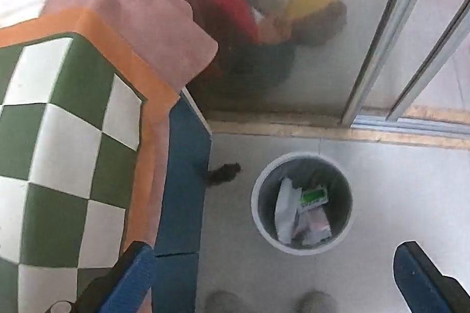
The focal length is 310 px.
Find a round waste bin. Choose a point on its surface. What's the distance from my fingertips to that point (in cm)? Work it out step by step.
Where the fingertips would meet: pixel (272, 233), depth ≈ 13.1 cm
Round waste bin: pixel (308, 169), depth ≈ 83.4 cm
Forward = object depth - fingertip depth = 83.4 - 13.1 = 70.3 cm
Right of the fingertips ≈ 9.4 cm
Down from the fingertips ≈ 1.0 cm
Total distance = sqrt(forward^2 + right^2 + down^2) = sqrt(70.3^2 + 9.4^2 + 1.0^2) = 70.9 cm
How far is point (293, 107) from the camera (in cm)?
101.6
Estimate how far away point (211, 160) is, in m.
1.037
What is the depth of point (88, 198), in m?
0.288
